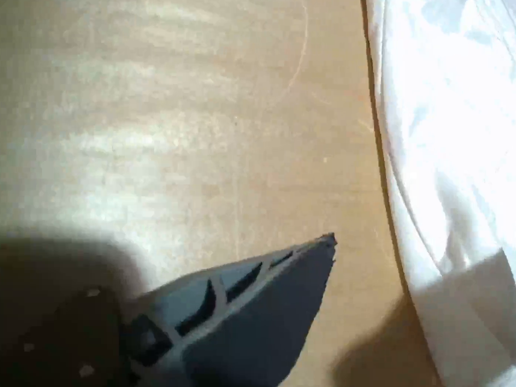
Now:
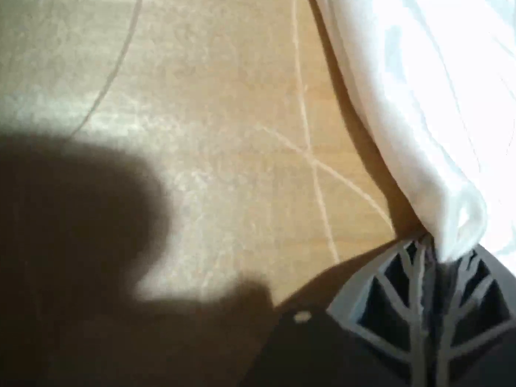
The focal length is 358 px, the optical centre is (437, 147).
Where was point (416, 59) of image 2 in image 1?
[449, 97]
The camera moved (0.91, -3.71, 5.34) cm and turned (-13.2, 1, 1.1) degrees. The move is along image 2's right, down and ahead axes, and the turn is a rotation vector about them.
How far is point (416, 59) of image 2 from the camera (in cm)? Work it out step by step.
Match in image 1: (449, 97)
Lens distortion: small
With the camera's turn undone = (449, 97) rotated by (13.2, -1, -1.1) degrees = (441, 8)
Shift in y = 8 - 59 = -51 px
Pixels from centre = 8 - 147 = -139 px
Depth = (focal length * move down - pixels from centre * move ahead) / shift = (358 * (-3.71) - (-139) * 5.34) / (-51) = (-1328.18 - (-742.26)) / (-51) = -585.92 / (-51) = 11.5 cm
